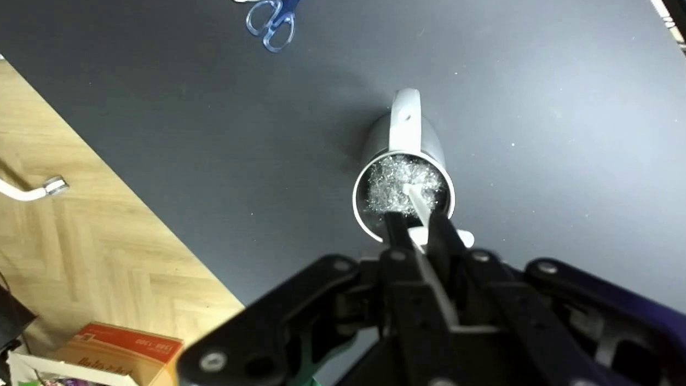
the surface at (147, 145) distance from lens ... 60.5 centimetres
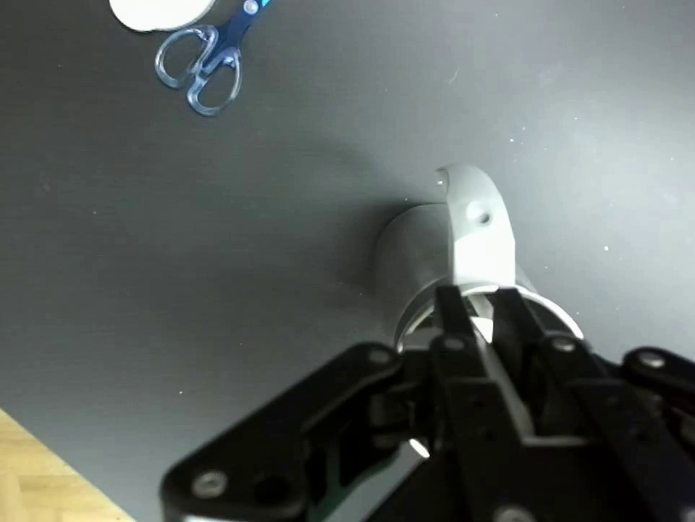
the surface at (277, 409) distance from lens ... 10.3 centimetres
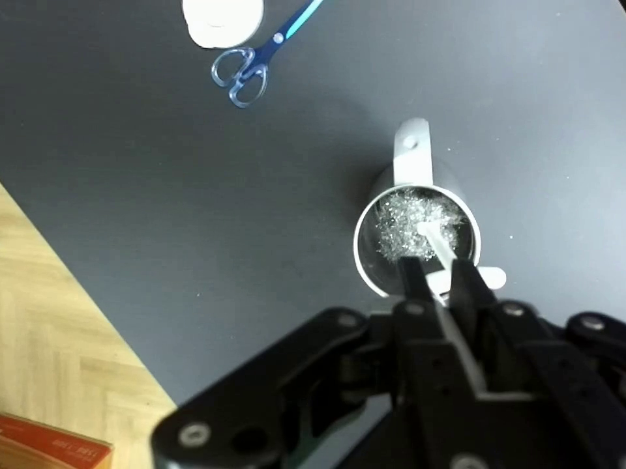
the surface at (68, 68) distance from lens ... 59.0 centimetres
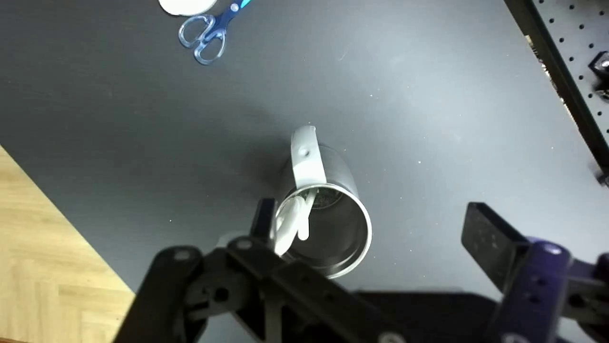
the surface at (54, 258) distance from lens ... 137.0 centimetres
